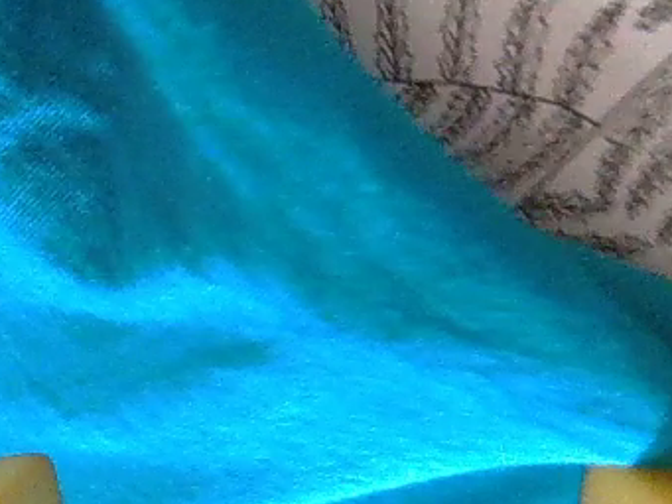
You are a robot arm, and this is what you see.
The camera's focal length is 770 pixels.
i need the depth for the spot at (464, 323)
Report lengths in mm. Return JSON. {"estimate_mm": 90}
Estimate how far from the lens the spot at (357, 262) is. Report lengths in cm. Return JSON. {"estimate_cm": 9.4}
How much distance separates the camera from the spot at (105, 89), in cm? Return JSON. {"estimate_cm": 10.4}
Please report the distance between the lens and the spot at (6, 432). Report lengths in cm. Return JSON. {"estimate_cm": 13.8}
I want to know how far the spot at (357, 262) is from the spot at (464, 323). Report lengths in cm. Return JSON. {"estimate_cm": 1.4}
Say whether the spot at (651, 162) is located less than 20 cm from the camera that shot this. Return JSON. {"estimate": true}
